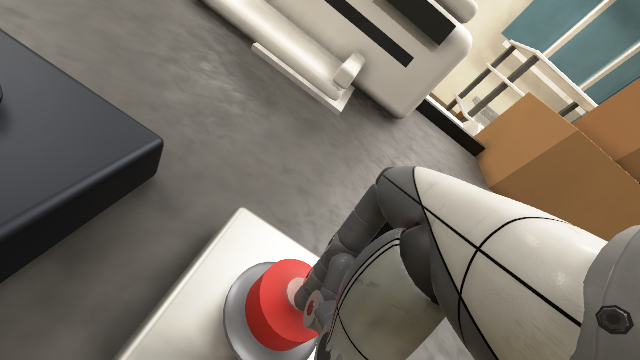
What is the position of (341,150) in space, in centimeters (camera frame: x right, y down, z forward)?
(4.2, -5.8, 52.1)

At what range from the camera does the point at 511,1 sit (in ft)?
15.446

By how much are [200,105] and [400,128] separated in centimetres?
59.1

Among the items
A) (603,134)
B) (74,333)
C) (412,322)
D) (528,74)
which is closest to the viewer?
(412,322)

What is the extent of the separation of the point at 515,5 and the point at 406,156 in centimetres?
599.6

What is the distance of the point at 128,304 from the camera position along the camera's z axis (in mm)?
199

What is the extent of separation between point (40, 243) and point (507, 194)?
1097mm

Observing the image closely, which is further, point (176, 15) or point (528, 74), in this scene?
point (528, 74)

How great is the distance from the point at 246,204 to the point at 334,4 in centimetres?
59.8

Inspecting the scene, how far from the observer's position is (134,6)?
443 mm

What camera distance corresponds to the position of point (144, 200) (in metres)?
0.253

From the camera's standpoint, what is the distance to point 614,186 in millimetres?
803

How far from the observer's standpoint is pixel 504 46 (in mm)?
4878

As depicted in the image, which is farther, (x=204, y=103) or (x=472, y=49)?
(x=472, y=49)

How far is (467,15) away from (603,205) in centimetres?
74.6

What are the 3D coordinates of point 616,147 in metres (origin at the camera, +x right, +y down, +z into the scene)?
(0.894, -0.098, 0.804)

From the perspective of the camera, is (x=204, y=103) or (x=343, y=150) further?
(x=343, y=150)

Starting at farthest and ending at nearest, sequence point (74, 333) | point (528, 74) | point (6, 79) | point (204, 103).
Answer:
point (528, 74), point (204, 103), point (6, 79), point (74, 333)

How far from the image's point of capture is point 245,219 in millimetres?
247

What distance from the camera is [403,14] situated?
625 mm

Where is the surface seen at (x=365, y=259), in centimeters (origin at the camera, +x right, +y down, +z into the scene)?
(1.5, 2.7, 8.9)

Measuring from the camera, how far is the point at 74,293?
0.613 feet

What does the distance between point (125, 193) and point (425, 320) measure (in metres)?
0.260
